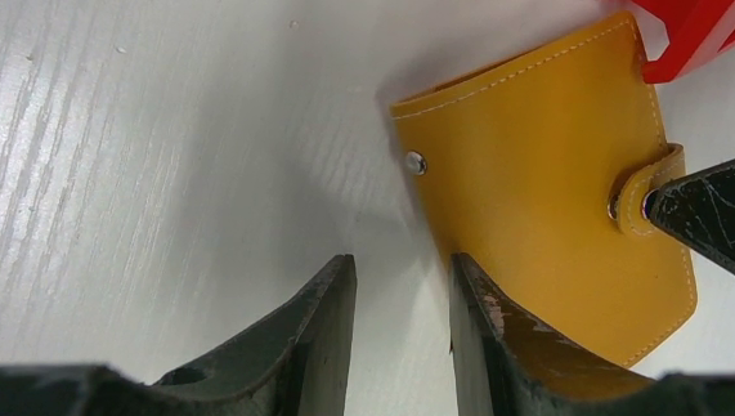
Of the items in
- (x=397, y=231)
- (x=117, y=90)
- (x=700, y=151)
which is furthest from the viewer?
(x=700, y=151)

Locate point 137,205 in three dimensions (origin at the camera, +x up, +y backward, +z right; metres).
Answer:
(0.001, -0.135, -0.054)

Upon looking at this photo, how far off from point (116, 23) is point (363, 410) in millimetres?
120

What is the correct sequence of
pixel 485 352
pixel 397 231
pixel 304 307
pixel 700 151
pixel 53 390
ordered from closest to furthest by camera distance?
pixel 53 390 < pixel 485 352 < pixel 304 307 < pixel 397 231 < pixel 700 151

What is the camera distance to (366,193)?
0.15 metres

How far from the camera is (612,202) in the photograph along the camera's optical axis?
157mm

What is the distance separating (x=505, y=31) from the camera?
0.513 feet

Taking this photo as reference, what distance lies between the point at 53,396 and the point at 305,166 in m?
0.11

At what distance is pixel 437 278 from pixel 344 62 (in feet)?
0.22

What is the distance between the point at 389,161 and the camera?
153 mm

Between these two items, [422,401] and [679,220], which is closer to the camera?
[679,220]

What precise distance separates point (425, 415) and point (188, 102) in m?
0.11

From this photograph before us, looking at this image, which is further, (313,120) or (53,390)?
(313,120)

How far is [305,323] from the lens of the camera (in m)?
0.10

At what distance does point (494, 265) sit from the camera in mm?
150

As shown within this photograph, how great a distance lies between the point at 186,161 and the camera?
13.6cm

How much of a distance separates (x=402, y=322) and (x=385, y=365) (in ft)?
0.04

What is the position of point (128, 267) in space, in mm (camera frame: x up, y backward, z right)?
(-14, -137, -57)

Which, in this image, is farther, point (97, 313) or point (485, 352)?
point (97, 313)

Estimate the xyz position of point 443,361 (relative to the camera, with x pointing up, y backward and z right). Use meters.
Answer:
(-0.047, -0.169, 0.023)

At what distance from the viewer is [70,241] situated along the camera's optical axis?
0.432 ft

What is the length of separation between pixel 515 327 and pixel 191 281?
0.09m

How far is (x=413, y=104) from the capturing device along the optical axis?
13.8 centimetres
